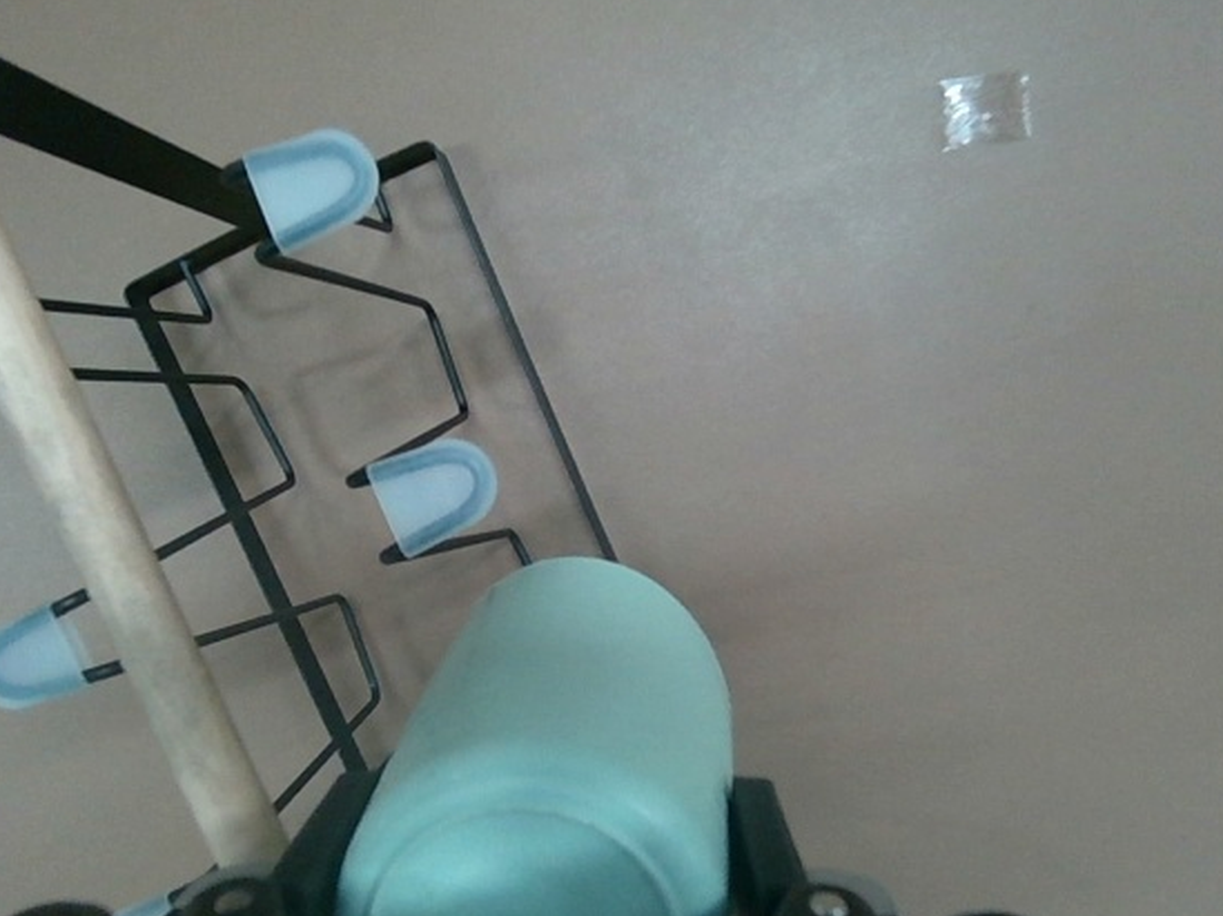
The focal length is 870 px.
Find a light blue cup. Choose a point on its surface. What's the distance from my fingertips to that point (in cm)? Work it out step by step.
Where the fingertips would meet: at (561, 816), depth ≈ 16.4 cm
Light blue cup: at (535, 868), depth ≈ 11.5 cm
Ahead = object depth - fingertip depth = 11.5 - 16.4 = -4.9 cm
Right of the fingertips ≈ 0.0 cm
Down from the fingertips ≈ -1.1 cm
Distance = sqrt(ahead^2 + right^2 + down^2) = sqrt((-4.9)^2 + 0.0^2 + (-1.1)^2) = 5.0 cm
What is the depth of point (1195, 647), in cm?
31.7
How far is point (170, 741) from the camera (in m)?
0.155
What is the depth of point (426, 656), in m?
0.338
